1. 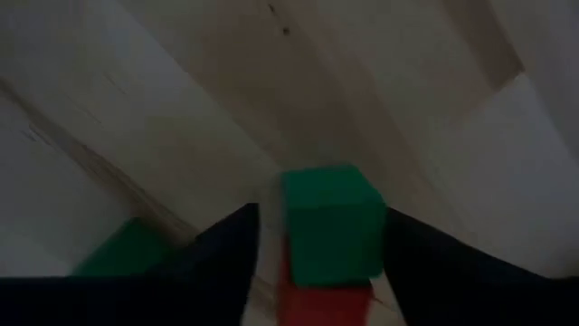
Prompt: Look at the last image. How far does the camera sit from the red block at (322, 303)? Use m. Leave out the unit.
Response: 0.098

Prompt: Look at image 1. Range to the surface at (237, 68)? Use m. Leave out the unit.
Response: 0.102

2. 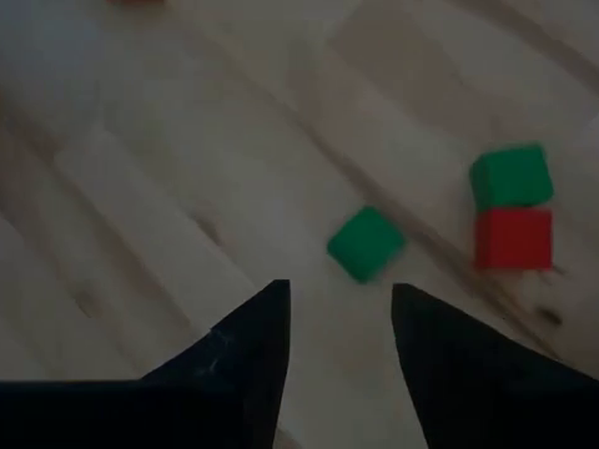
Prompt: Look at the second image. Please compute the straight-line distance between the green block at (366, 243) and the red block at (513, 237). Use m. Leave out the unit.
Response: 0.074

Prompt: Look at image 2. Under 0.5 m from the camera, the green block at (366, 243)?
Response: Yes

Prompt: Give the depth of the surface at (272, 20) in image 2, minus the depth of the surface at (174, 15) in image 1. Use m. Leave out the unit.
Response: 0.174

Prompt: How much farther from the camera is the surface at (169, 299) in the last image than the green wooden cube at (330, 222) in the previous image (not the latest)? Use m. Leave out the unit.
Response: 0.168

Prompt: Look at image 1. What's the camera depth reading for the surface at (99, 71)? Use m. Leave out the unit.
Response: 0.099

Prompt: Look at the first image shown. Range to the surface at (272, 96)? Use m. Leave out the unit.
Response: 0.106

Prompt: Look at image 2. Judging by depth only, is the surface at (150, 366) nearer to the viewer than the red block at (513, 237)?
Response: No

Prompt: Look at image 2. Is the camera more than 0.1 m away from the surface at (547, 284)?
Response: Yes

